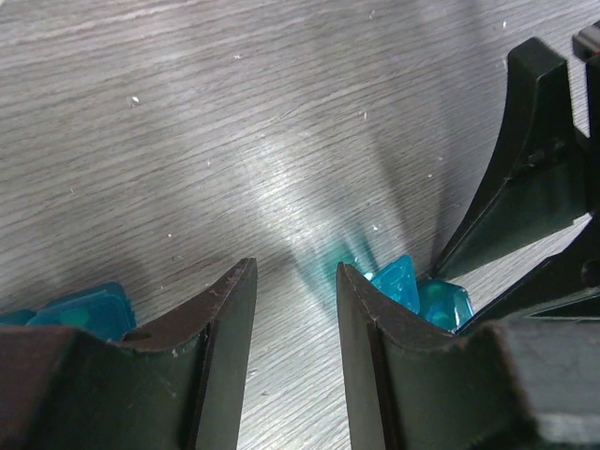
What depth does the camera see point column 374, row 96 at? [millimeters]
Depth: 180 millimeters.
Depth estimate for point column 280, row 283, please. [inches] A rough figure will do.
7 inches, roughly.
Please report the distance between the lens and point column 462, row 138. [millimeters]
The depth is 207 millimeters.
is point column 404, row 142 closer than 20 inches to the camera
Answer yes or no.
yes
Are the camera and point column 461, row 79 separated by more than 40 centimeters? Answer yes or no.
no
